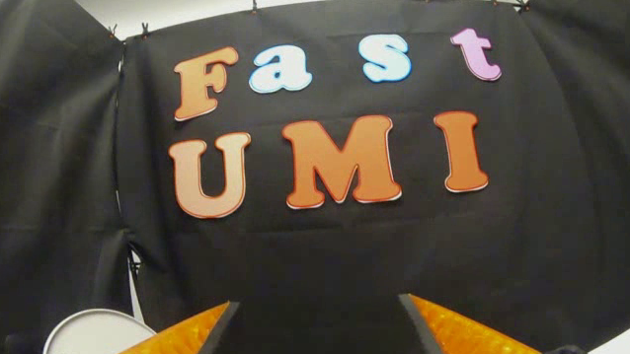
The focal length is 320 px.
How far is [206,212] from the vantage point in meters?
1.145

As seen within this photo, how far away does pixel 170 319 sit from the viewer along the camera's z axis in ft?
3.721

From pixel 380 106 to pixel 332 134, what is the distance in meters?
0.212

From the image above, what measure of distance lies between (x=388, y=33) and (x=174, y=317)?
63.53 inches

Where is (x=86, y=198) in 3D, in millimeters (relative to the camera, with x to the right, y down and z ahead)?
(-888, 98, 1028)

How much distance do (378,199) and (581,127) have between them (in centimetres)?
94.1

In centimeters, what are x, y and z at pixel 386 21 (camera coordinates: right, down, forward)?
(30.2, -76.2, 120.6)

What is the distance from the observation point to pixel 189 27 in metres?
1.324

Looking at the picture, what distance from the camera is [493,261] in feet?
3.183

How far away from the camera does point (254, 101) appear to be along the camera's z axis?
1.195 metres

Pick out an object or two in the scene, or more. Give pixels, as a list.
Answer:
- white rounded panel (92, 334)

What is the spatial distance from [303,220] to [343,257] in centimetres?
19.6

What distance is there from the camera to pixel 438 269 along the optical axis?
3.245 feet

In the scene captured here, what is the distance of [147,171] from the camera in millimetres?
1212

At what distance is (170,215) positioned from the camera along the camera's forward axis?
117.3 centimetres
